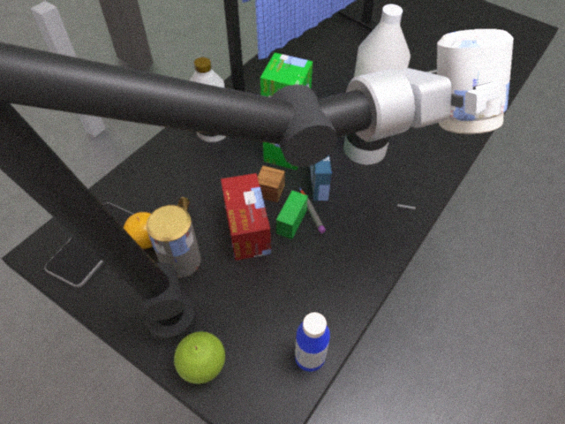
Input: the depth at the block at pixel (291, 215) in mm? Number only.
Output: 844
Input: Work out how far the pen at pixel (314, 215) is from the camera's viewpoint. Report lengths in mm. Number only.
Output: 884
Input: Which one is deeper in the image, the can at pixel (174, 238) or the box at pixel (320, 179)?
Output: box
Input: Depth of the spot at pixel (282, 179) from the viewer in mm? Number only.
Output: 900
Input: The box at pixel (320, 179) to the pen at pixel (314, 215), how far in mm? Number only.
Output: 68
Input: The spot at pixel (6, 394) is how far from the camera in mm? Number only.
Output: 1558
Input: Can you tell me whether the spot at pixel (203, 350) or the spot at pixel (327, 191) is closer to the camera?
Output: spot at pixel (203, 350)
Input: Need depth of the spot at pixel (401, 80) from the camera. Report lengths in mm. Number only.
Output: 485
